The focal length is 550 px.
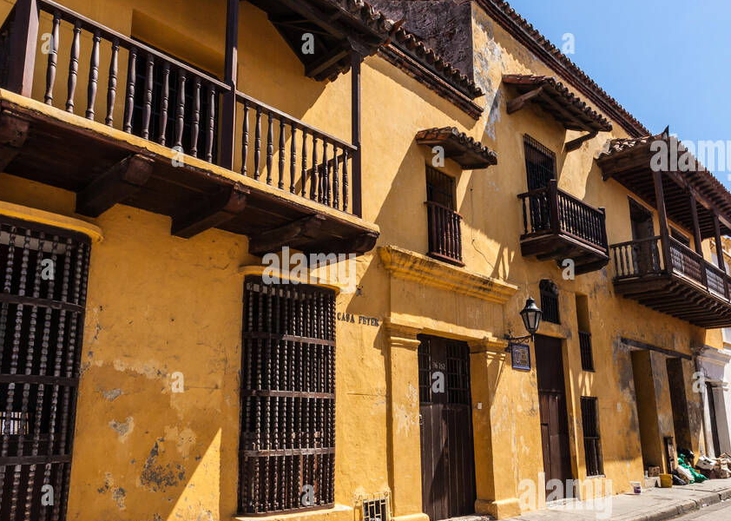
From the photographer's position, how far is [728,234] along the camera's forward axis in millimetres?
19589

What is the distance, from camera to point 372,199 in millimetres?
8123

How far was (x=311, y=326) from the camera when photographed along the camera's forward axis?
6663mm

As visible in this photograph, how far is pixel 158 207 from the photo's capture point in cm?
537

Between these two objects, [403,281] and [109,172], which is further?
[403,281]

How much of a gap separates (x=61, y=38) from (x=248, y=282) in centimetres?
298

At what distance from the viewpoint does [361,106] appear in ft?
27.7

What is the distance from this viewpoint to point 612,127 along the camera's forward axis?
16082 millimetres

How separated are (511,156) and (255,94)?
623cm

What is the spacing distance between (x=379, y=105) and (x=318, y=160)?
1.92 metres

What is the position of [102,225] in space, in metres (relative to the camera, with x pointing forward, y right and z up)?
(5.07, -2.49, 0.33)

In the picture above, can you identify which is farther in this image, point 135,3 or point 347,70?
point 347,70

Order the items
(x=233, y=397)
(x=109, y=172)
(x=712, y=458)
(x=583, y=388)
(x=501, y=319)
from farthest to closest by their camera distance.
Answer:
1. (x=712, y=458)
2. (x=583, y=388)
3. (x=501, y=319)
4. (x=233, y=397)
5. (x=109, y=172)

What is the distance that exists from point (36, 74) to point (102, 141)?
4.52ft

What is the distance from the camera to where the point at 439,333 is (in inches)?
340

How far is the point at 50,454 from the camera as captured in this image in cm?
414

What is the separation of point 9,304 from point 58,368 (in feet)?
2.12

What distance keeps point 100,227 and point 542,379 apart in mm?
8768

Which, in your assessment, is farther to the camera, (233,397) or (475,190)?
(475,190)

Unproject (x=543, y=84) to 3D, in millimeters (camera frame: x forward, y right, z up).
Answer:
(11599, 3414, 3379)

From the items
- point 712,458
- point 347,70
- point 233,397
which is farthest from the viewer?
point 712,458

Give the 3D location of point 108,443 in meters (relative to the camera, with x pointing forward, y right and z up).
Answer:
(4.63, -2.30, -1.63)

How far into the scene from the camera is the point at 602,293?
1342cm
